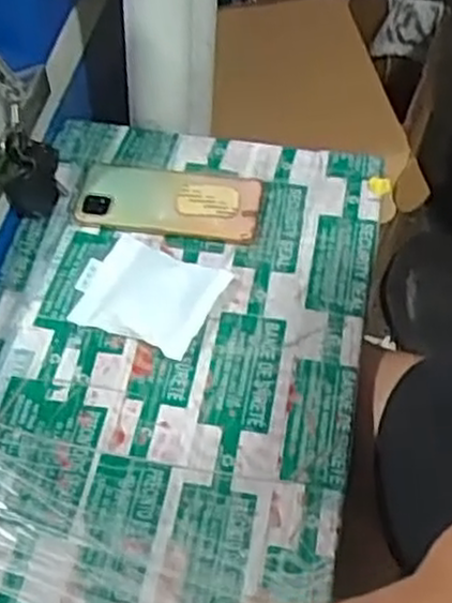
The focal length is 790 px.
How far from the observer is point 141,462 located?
58.0 cm

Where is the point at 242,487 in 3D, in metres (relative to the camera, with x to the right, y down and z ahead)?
(0.012, 0.136, 0.569)

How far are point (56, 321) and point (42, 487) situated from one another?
0.154 meters

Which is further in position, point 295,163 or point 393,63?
point 393,63

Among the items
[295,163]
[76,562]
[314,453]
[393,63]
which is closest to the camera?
[76,562]

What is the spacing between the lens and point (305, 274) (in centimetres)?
68.9

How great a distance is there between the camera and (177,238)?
0.714 metres

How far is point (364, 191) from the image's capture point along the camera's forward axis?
0.754 metres

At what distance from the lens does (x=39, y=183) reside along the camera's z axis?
0.712 m

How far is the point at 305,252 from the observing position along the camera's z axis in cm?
70.5

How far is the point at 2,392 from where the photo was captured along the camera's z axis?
0.614m

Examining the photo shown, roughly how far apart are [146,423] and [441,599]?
1.006ft

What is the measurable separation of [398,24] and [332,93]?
17.0 cm

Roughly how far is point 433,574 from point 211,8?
0.627 m

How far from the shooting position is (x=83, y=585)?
524 mm

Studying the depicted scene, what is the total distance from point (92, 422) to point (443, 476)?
287 millimetres

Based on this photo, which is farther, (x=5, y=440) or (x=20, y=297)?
(x=20, y=297)

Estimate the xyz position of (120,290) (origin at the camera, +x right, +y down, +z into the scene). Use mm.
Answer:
(-88, -8, 658)

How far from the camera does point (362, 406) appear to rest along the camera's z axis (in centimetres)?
64.6

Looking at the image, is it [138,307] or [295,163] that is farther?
[295,163]

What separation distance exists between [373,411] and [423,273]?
1014 millimetres

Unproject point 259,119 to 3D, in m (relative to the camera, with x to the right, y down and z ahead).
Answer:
(0.063, -0.345, 1.557)

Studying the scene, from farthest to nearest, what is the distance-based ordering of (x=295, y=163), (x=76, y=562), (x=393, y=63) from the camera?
(x=393, y=63)
(x=295, y=163)
(x=76, y=562)
